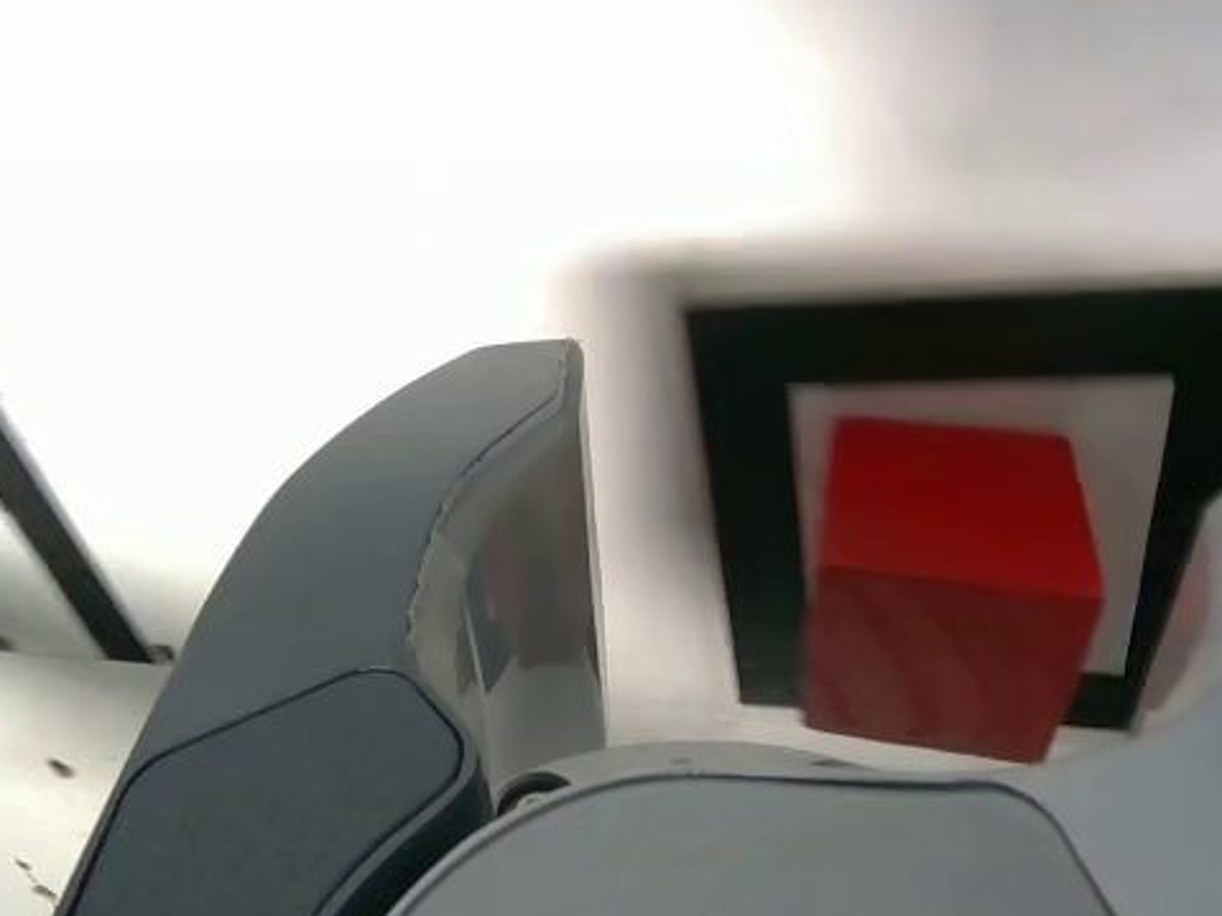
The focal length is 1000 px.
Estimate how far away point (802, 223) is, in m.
0.160
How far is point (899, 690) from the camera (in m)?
0.163
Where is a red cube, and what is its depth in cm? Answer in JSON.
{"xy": [955, 600], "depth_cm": 14.9}
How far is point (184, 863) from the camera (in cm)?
6.4
